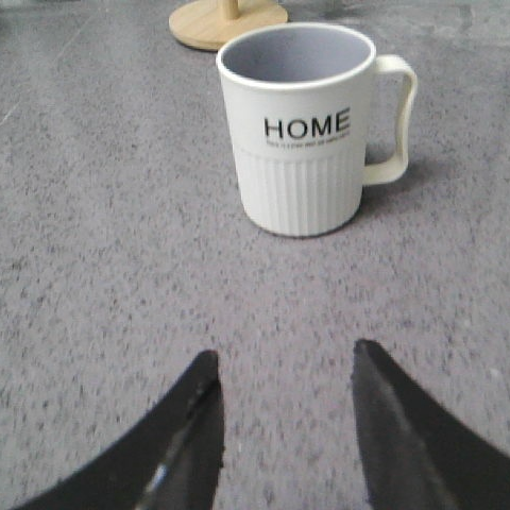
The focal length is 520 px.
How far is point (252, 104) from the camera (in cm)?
25.7
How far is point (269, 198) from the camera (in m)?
0.296
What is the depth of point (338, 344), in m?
0.253
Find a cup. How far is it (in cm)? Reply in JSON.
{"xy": [328, 89], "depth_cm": 24.8}
